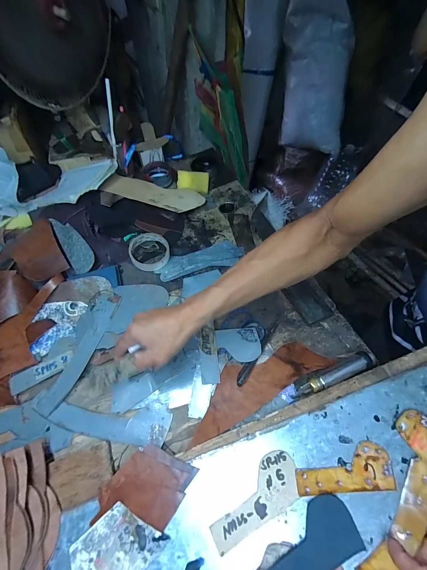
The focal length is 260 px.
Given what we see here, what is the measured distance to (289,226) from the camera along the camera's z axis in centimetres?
36.6

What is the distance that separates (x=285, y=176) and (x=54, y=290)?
5.108 ft

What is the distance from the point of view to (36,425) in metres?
0.406

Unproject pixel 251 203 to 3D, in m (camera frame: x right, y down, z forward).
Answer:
(0.097, -0.207, 0.672)

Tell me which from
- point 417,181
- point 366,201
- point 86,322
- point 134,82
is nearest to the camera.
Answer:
point 417,181

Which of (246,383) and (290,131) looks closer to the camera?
(246,383)

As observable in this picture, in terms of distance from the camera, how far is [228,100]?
1.986 ft

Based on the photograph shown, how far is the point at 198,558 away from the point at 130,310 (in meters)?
0.350

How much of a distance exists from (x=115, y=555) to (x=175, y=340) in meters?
0.249

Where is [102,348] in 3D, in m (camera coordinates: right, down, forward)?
(-0.191, 0.109, 0.456)

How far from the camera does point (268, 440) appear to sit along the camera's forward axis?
0.357 m

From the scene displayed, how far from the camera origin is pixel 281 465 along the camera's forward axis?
0.341 metres

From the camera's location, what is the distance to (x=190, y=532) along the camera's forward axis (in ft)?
1.032

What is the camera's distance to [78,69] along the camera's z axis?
2.191 ft

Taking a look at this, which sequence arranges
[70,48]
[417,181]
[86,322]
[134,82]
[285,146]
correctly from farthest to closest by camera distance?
[285,146] → [134,82] → [70,48] → [86,322] → [417,181]

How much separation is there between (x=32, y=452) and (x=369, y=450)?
17.49 inches

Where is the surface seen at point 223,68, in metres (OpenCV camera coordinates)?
(0.024, -0.536, 0.655)

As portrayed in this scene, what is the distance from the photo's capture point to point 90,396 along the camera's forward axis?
42.8cm

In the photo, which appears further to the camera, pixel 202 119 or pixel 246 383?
pixel 202 119

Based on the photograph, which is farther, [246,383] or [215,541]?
[246,383]

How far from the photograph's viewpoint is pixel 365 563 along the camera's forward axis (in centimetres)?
28.9

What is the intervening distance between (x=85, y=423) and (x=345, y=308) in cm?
142.0

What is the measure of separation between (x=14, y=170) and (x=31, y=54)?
0.788 ft
